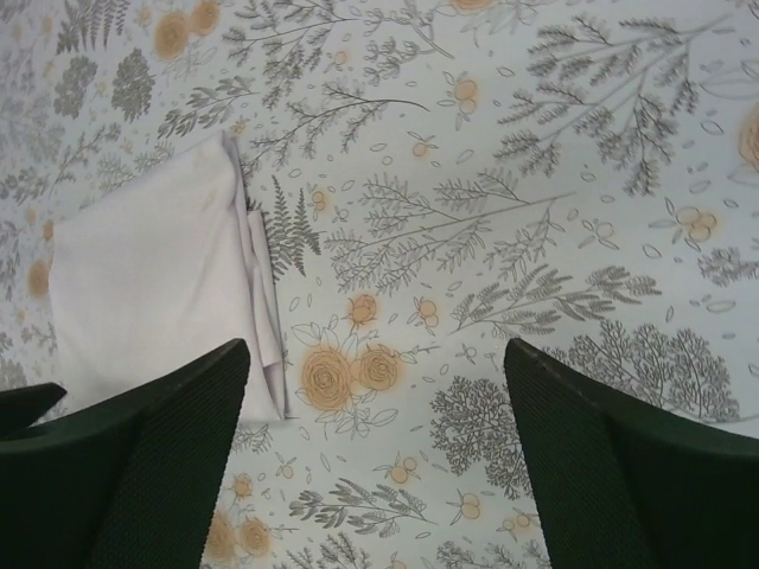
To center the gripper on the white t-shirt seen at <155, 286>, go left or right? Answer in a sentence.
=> In this image, the white t-shirt seen at <155, 286> sits on the gripper's left.
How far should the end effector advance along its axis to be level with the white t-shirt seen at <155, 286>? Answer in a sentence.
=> The forward offset of the white t-shirt seen at <155, 286> from the gripper's fingertips along the approach axis is 158 mm.
